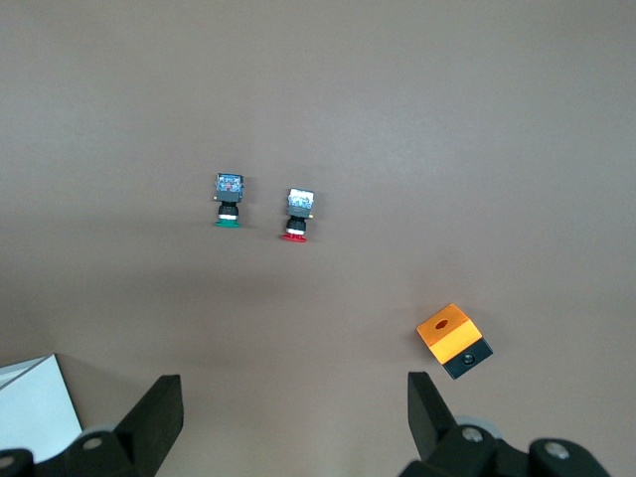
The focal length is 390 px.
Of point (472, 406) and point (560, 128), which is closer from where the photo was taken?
point (560, 128)

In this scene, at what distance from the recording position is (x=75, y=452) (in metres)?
0.100

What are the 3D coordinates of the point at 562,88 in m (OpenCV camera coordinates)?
(0.359, -0.224, 0.563)

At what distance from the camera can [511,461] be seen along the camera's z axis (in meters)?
0.100

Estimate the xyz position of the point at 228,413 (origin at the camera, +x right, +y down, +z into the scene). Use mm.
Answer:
(-155, 292, 643)

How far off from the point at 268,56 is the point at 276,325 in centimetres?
40.8

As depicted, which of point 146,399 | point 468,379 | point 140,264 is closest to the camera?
point 146,399

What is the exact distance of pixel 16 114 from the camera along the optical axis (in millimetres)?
560

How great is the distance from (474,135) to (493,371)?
385 mm

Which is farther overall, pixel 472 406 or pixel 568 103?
pixel 472 406

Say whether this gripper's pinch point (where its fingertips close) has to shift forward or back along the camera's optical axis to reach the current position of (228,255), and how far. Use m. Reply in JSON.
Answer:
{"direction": "forward", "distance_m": 0.436}

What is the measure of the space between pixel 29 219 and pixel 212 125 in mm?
319

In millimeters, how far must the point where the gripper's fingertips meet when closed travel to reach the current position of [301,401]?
523

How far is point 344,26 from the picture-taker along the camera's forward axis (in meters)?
0.546

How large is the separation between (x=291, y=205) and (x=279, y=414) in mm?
356

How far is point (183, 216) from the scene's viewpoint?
0.588m

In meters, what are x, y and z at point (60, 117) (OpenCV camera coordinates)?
(-0.384, -0.181, 0.562)

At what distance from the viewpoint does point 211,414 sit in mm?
643

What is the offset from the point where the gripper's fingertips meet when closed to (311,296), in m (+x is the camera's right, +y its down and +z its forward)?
(-0.003, 0.030, 0.448)

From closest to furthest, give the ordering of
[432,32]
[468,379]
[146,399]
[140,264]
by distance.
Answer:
1. [146,399]
2. [432,32]
3. [140,264]
4. [468,379]

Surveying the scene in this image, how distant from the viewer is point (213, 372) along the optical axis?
2.067 ft

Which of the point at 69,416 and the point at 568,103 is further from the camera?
the point at 69,416

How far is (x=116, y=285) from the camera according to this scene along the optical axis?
0.604 metres

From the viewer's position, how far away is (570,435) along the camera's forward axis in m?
0.658

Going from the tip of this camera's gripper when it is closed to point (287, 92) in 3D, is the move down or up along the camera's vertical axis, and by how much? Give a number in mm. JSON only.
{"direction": "up", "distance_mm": 275}

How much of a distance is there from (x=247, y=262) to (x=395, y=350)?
27.7 cm

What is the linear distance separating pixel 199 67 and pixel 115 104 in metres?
0.136
